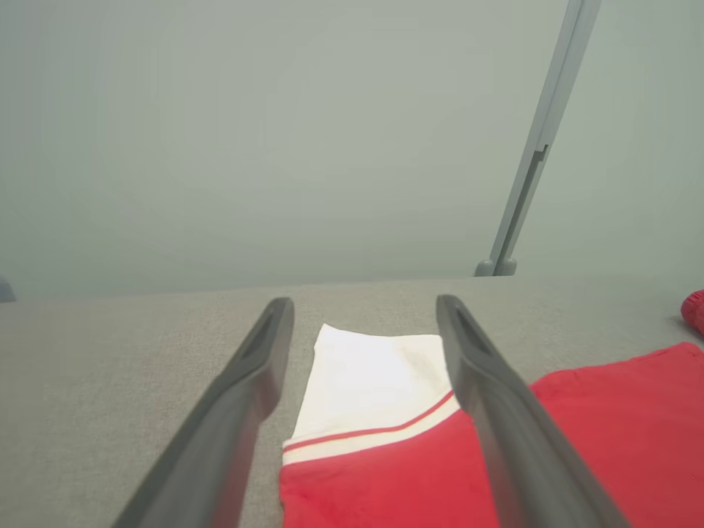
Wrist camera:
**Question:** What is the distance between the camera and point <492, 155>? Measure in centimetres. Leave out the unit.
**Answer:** 70.4

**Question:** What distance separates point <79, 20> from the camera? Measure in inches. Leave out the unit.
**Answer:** 18.6

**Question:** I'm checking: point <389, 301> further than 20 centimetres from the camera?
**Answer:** Yes.

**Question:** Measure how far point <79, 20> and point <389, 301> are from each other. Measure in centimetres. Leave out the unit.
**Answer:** 53.4

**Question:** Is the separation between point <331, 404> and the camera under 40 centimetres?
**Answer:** Yes.

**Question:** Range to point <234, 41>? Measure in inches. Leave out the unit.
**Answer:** 20.7

